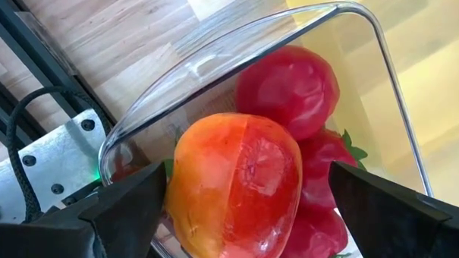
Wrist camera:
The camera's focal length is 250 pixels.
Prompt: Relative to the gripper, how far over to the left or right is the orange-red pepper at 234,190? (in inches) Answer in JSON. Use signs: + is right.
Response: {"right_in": -0.3}

